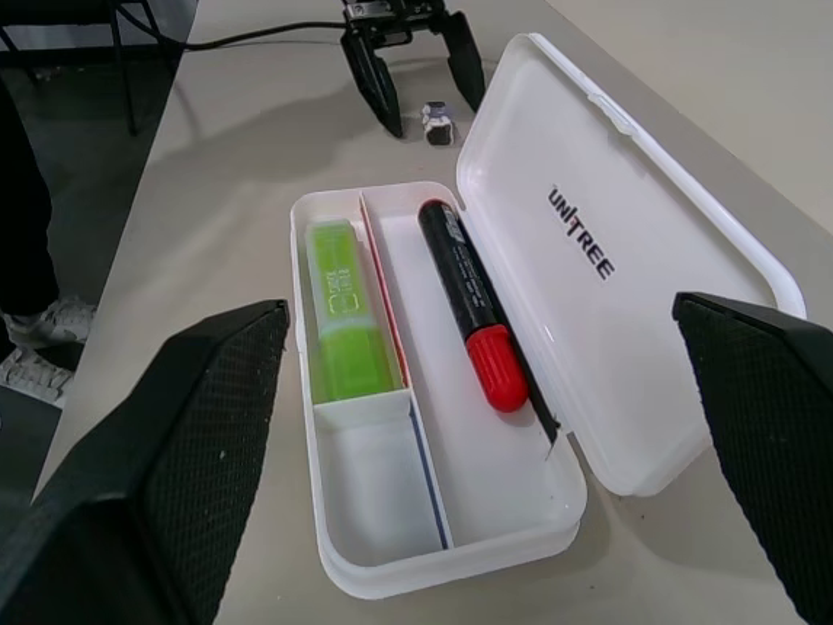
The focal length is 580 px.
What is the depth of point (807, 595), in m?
0.066
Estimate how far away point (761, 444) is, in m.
0.074
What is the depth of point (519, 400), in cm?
17.5
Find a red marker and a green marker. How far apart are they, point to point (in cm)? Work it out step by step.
Red marker: at (496, 364), depth ~ 17.9 cm
Green marker: at (337, 333), depth ~ 18.3 cm
Difference in the image plane ~ 5.1 cm
Depth difference = 18.3 - 17.9 = 0.4 cm
Distance = sqrt(difference in the image plane**2 + depth difference**2) = sqrt(5.1**2 + 0.4**2) = 5.1 cm
